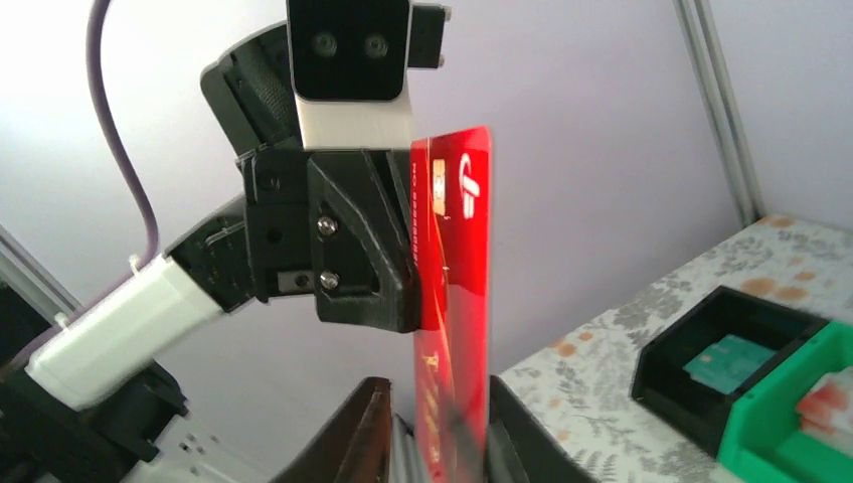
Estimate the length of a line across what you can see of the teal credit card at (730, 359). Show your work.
Actual size ≈ 8.3 cm
Edges: (702, 384), (752, 342)
Size in the image = √((752 − 702)² + (384 − 342)²) = 65 px
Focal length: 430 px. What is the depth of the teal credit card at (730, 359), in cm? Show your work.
Depth = focal length × actual size / size in the image = 430 × 8.3 / 65 = 54.9 cm
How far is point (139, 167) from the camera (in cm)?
58.4
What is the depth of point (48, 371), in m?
0.314
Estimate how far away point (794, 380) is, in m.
0.418
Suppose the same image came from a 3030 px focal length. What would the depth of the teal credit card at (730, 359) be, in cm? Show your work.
Depth = focal length × actual size / size in the image = 3030 × 8.3 / 65 = 386.9 cm
